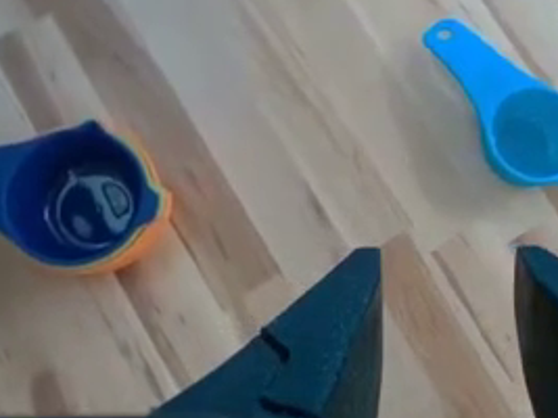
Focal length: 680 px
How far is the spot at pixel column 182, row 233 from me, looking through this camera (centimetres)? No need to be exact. 45
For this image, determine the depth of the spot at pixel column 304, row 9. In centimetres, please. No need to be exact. 47
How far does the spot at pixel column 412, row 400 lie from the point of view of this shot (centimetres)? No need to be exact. 43
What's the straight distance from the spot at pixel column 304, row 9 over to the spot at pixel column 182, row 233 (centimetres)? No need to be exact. 18
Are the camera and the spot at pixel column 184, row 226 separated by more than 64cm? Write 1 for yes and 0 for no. 0
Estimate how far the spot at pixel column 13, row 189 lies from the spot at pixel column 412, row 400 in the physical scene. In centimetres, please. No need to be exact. 26
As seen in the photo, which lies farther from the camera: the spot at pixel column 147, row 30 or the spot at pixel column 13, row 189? spot at pixel column 147, row 30
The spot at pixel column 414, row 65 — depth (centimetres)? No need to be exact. 46
